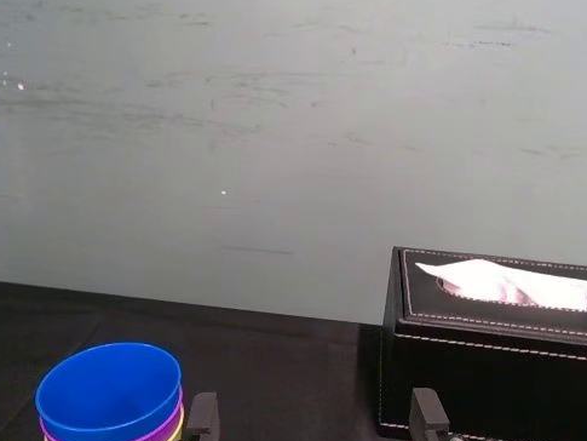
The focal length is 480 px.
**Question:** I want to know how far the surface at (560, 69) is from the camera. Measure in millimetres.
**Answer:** Roughly 600 mm.

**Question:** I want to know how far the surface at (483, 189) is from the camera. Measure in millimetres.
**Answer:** Roughly 663 mm.

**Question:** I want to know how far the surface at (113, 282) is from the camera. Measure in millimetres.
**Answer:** Roughly 816 mm.

